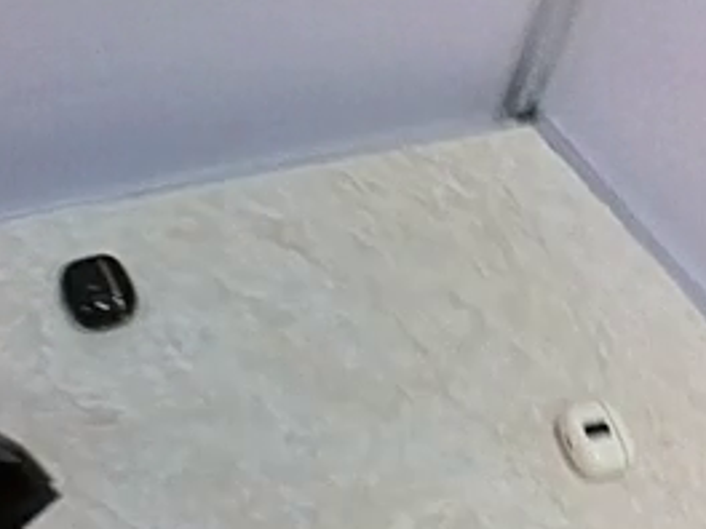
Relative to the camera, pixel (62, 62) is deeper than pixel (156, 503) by 4.7 in.
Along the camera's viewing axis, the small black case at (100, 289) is 22.5 in out.
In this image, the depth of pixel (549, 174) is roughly 31.3 in.
